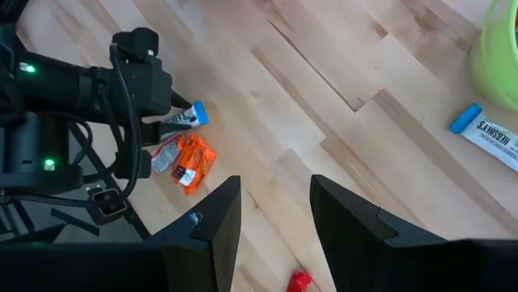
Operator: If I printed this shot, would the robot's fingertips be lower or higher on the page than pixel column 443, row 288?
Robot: higher
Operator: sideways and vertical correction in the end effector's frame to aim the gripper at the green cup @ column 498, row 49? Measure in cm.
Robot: right: 16.4cm, up: 5.4cm
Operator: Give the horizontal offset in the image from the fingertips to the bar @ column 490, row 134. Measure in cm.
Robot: right: 22.3cm
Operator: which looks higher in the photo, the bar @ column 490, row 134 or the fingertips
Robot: the bar @ column 490, row 134
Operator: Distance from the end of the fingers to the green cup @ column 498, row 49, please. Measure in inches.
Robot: 7.9in
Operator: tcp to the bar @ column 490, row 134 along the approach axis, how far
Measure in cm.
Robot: 15.3cm
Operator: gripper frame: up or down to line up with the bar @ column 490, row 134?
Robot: down
